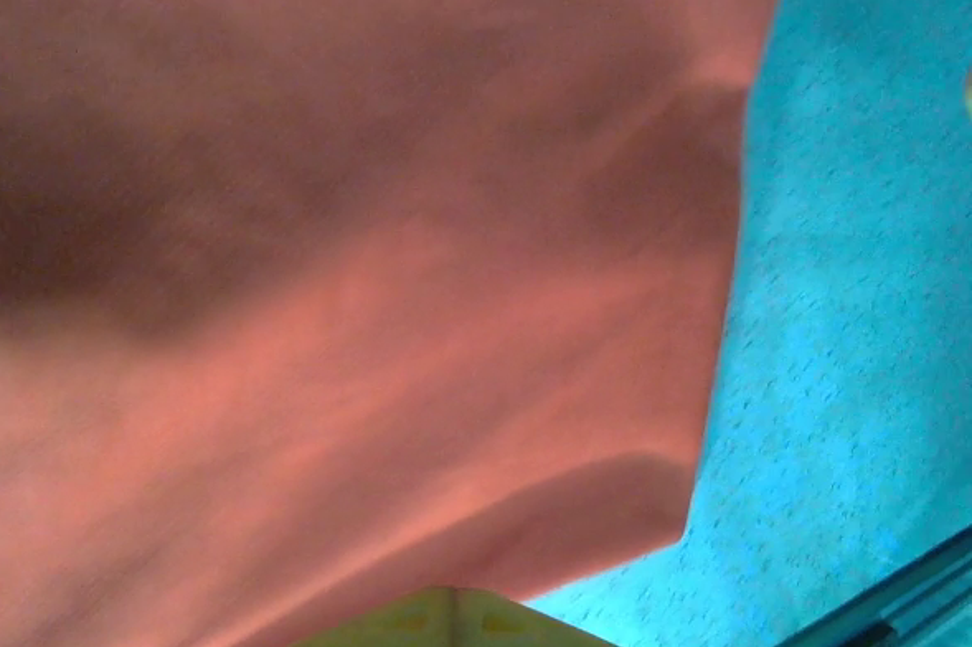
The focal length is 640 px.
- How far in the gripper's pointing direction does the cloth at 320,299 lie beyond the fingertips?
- 3.4 inches
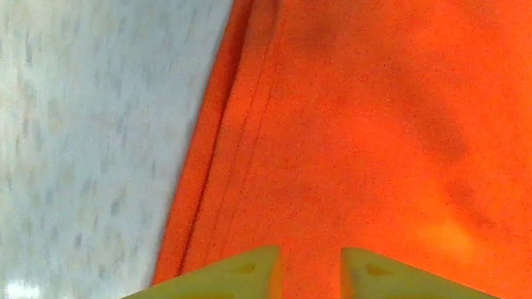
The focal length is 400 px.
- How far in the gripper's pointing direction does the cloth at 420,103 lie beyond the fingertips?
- 4.1 inches
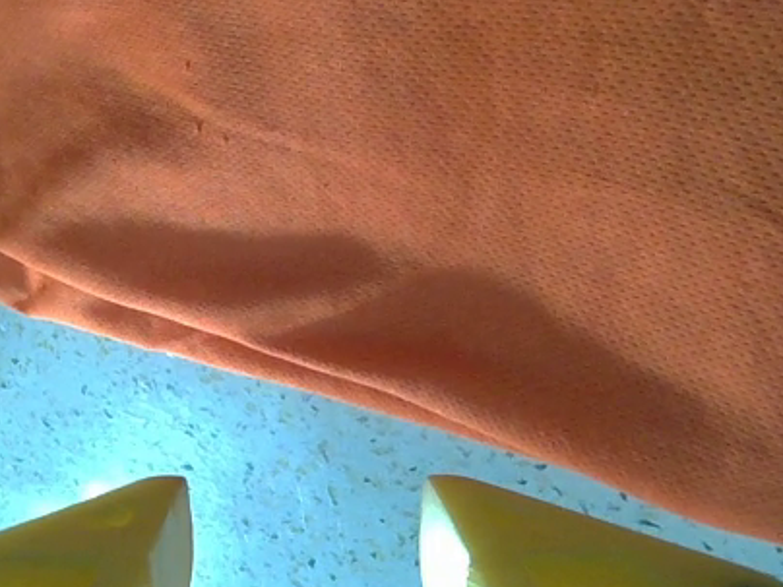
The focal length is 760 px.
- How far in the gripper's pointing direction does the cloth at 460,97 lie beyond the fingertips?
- 2.6 inches
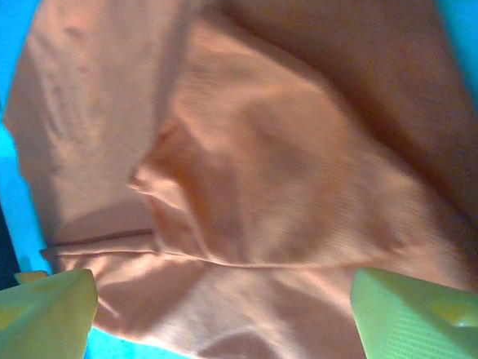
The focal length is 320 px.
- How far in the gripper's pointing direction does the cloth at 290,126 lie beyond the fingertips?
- 2.8 inches
